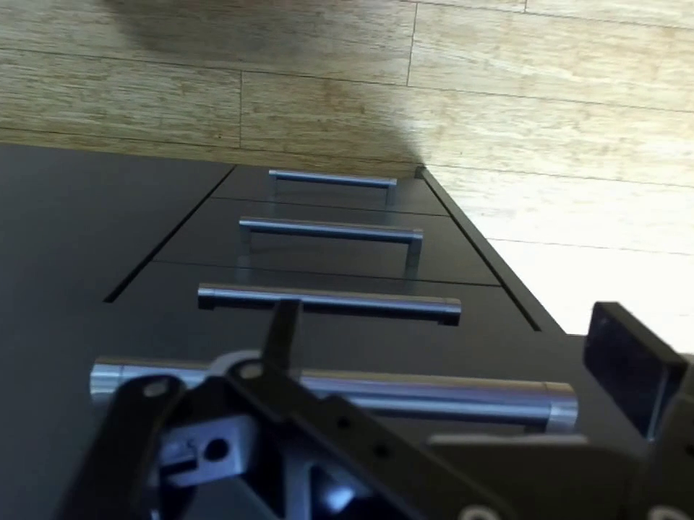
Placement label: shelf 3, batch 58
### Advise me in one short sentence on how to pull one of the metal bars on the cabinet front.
Grip the bar near its middle and pull it straight out, away from the cabinet front.

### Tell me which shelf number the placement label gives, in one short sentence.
The label gives shelf 3.

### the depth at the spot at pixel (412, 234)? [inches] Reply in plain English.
I'd say 20.1 inches.

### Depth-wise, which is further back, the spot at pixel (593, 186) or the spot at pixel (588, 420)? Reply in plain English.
The spot at pixel (593, 186) is more distant.

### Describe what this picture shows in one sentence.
A black gripper is held over a dark cabinet front with a column of metal bar handles, above a light wood-look floor.

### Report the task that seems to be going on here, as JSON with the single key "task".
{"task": "reaching for a drawer handle, possibly to open or close the drawer"}

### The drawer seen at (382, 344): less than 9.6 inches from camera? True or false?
false

